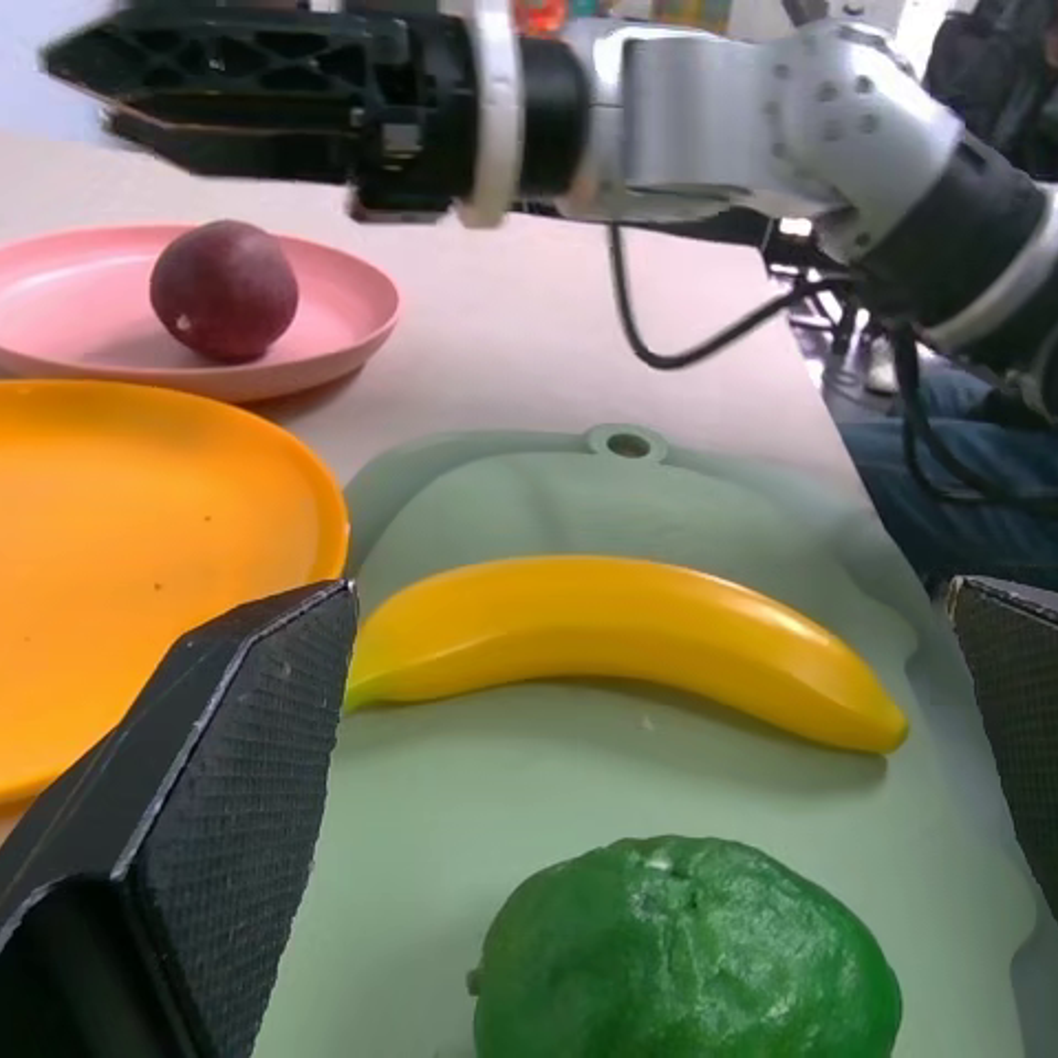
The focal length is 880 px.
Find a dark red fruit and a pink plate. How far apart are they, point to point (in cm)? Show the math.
Dark red fruit: pixel (225, 287), depth ≈ 37.1 cm
Pink plate: pixel (71, 329), depth ≈ 40.0 cm
Difference in the image plane ≈ 8.5 cm
Depth difference = 40.0 - 37.1 = 2.9 cm
Straight-line distance = sqrt(difference in the image plane^2 + depth difference^2) = sqrt(8.5^2 + 2.9^2) = 9.0 cm
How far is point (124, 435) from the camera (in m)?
0.318
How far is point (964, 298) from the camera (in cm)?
28.4
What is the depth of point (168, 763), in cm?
6.2
